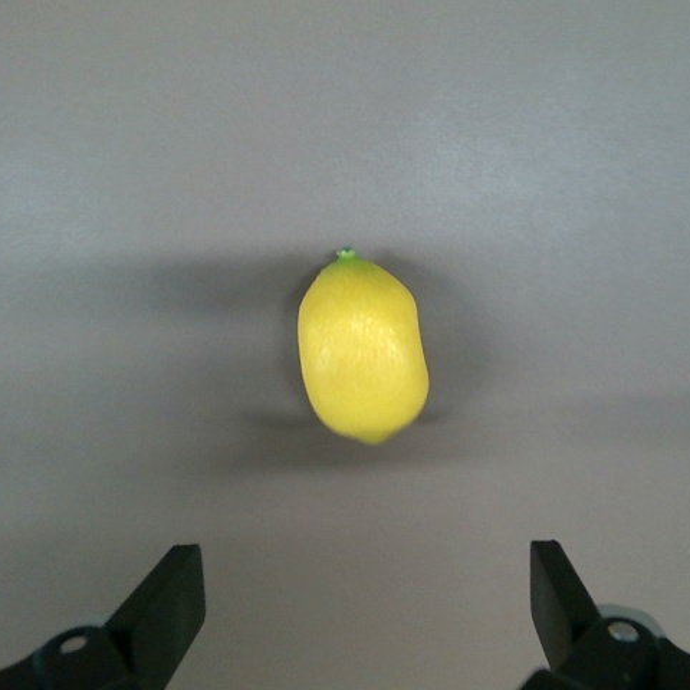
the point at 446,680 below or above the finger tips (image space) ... Below.
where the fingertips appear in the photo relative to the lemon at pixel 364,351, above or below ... Below.
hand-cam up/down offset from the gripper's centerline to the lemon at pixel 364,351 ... Up: 4.8 cm.
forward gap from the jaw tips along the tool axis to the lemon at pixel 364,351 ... 8.9 cm.
